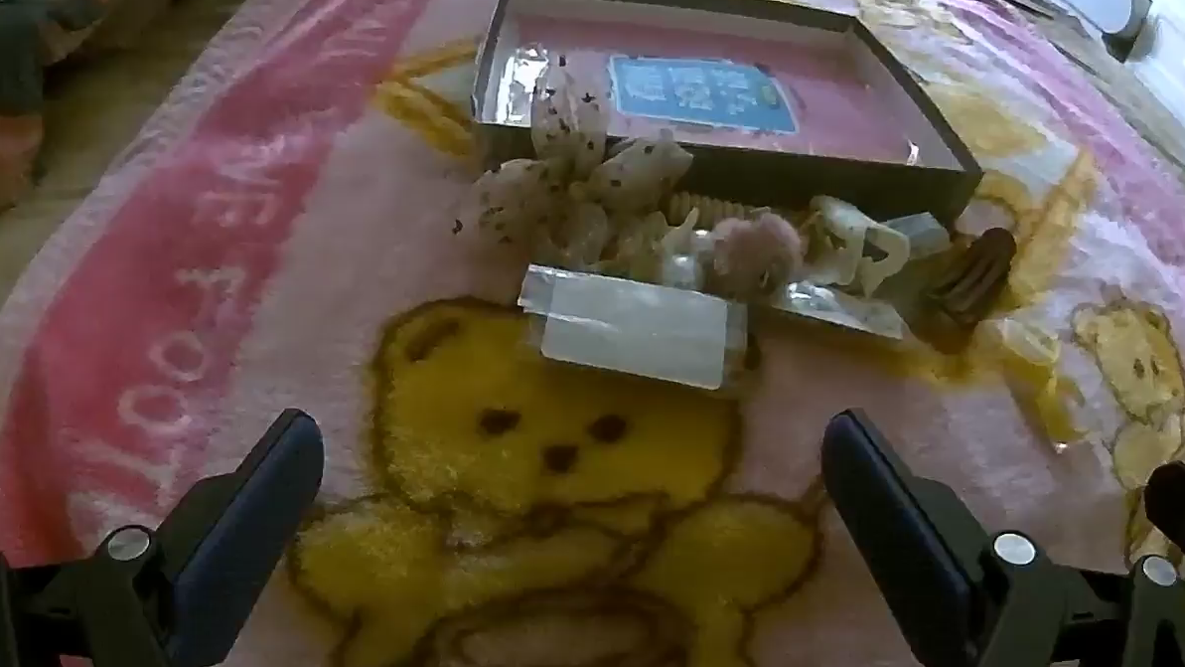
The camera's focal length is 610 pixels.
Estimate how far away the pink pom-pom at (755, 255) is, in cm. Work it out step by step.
Real span ≈ 3.4 cm
Edges: (755, 216), (755, 297)
Span in pixels = 297 - 216 = 81 px
Distance from the camera = focal length * real span / span in pixels = 610 * 3.4 / 81 = 25.6 cm
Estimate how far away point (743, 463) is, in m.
0.208
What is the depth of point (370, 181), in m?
0.313
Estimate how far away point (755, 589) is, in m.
0.180
